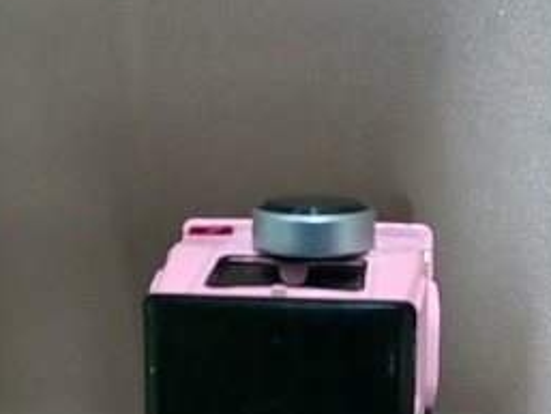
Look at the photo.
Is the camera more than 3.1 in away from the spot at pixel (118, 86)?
Yes.
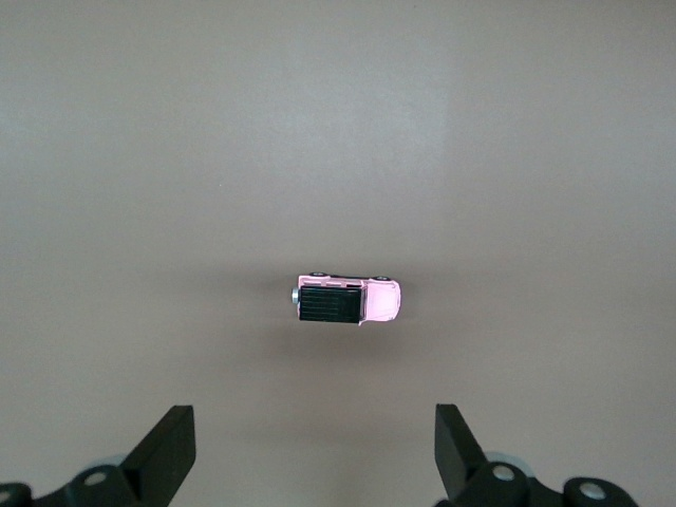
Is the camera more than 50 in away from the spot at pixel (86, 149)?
No.
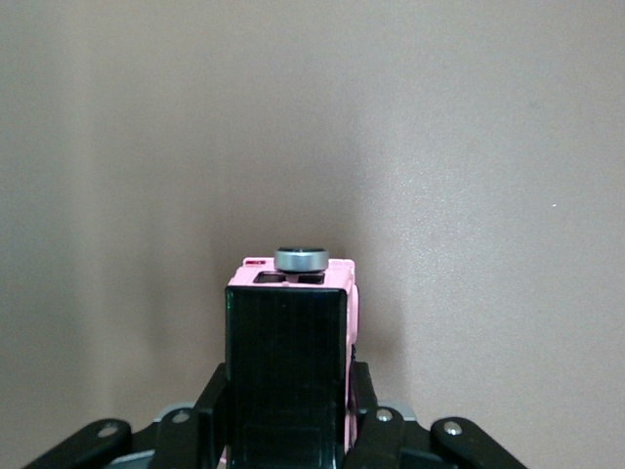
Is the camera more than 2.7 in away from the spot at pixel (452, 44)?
Yes.
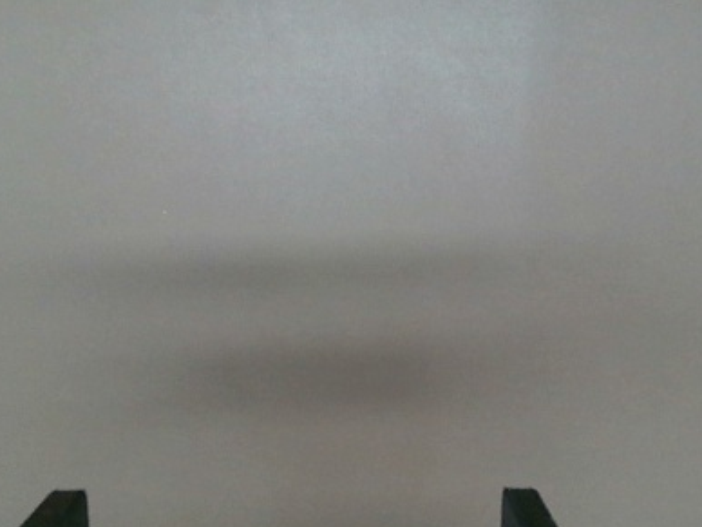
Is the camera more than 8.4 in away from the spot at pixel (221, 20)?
Yes.
